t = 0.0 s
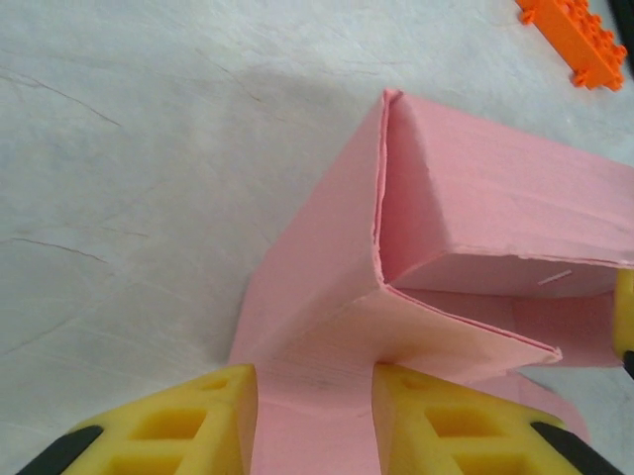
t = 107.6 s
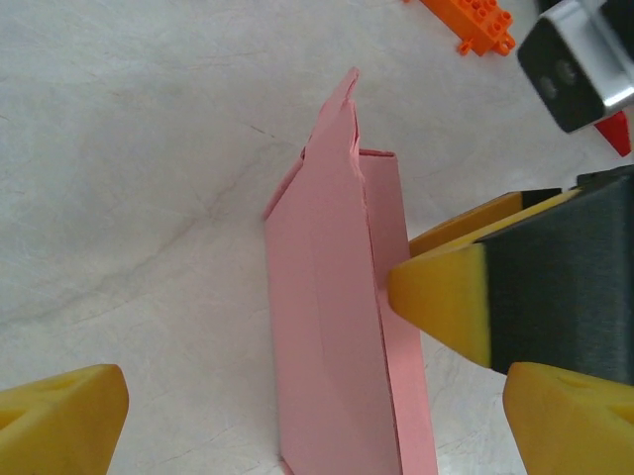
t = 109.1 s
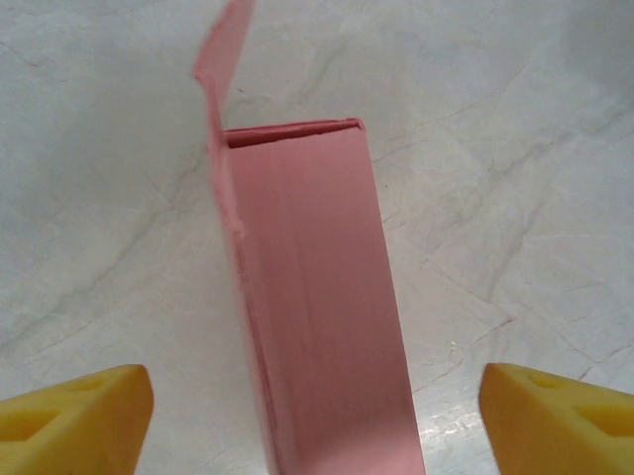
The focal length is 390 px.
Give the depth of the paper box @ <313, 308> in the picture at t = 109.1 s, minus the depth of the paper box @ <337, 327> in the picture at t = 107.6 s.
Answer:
-40 mm.
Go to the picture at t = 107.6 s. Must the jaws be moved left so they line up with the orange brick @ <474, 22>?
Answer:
Nope.
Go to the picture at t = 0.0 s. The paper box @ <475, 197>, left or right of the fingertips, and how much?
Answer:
Right: 28 mm.
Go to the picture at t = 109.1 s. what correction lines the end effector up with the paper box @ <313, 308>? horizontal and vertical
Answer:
Left: 0 mm and up: 15 mm.
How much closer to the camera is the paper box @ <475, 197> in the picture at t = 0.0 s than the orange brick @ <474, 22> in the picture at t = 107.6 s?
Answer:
241 mm.
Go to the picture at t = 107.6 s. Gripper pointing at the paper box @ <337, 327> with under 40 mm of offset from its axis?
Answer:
Yep.
